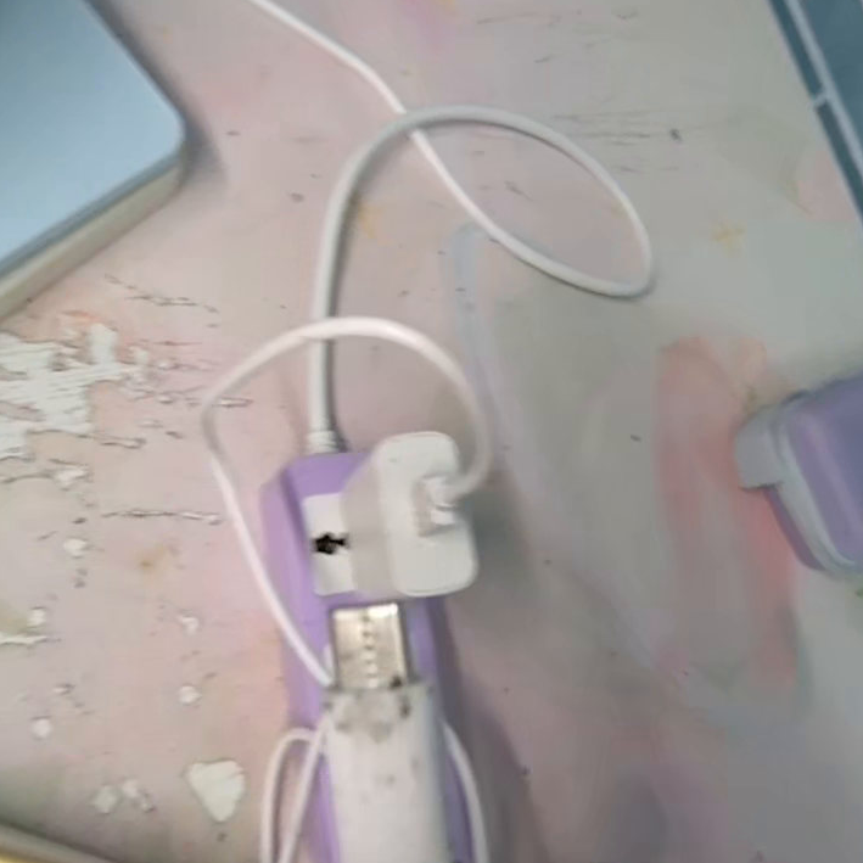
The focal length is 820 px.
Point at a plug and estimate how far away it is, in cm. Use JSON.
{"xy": [405, 528], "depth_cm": 20.4}
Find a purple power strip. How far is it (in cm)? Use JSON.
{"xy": [308, 477], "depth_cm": 30.5}
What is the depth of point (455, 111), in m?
0.415
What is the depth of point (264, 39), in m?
0.388
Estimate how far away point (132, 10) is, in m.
0.366
